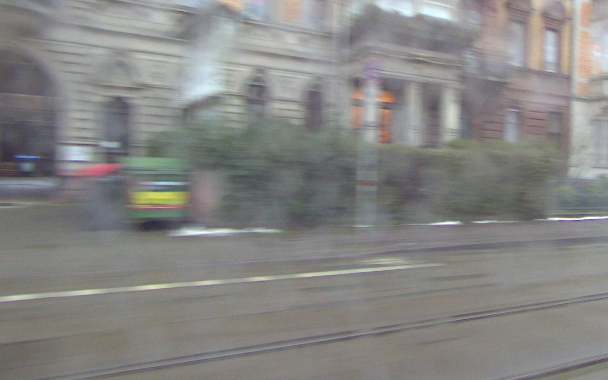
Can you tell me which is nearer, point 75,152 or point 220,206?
point 220,206

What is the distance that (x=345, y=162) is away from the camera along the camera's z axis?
40.9ft

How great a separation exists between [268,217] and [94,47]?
797 cm

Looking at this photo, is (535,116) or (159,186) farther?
(535,116)

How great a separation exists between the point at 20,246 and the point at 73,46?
28.0 feet

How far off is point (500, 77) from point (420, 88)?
3945mm

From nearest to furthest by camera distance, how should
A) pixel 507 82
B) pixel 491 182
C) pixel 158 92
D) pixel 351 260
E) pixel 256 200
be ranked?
1. pixel 256 200
2. pixel 351 260
3. pixel 491 182
4. pixel 158 92
5. pixel 507 82

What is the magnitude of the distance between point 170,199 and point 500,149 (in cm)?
911

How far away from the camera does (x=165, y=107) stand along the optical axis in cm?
1636

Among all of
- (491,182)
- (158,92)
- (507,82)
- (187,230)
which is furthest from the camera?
(507,82)

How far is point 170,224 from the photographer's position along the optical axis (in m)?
10.7

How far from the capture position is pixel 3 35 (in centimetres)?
1446

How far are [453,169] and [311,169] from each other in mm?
4147

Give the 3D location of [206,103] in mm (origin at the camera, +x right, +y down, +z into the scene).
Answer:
(-2109, -1842, 11564)

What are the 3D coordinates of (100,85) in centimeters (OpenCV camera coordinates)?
(-592, -295, 1565)

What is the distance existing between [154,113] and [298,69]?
17.0 ft

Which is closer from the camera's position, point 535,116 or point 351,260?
point 351,260

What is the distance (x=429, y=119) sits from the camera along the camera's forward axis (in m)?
20.8

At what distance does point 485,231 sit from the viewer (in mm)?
11326

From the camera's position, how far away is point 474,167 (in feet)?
45.9

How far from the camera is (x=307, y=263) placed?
39.0 ft

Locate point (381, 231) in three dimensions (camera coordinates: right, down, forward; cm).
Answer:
(159, 82, 1060)

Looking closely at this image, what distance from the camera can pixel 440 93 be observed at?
19.0 metres
